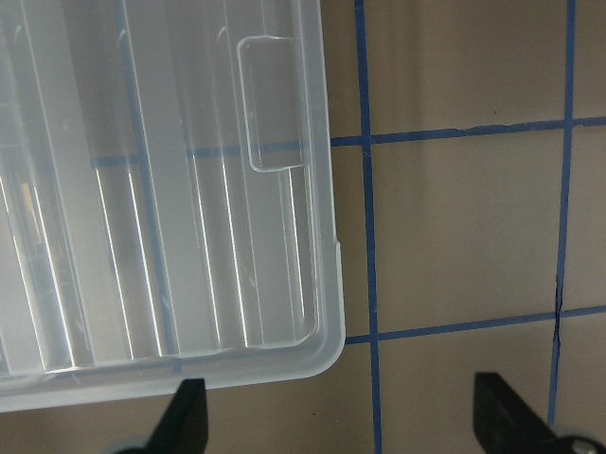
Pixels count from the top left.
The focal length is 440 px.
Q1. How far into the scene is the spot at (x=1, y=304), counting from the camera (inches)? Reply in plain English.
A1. From the lens, the spot at (x=1, y=304) is about 17.1 in away.

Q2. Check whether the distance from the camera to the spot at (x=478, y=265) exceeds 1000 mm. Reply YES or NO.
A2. NO.

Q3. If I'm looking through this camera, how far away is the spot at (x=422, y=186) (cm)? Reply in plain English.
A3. The spot at (x=422, y=186) has a depth from the camera of 50.5 cm.

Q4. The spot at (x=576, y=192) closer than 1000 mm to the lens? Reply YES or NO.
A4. YES.

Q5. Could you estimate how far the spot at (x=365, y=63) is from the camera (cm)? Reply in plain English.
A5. The spot at (x=365, y=63) has a depth from the camera of 46.8 cm.

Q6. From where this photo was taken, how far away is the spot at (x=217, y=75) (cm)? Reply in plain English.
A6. Seen from the camera, the spot at (x=217, y=75) lies at a depth of 45.1 cm.

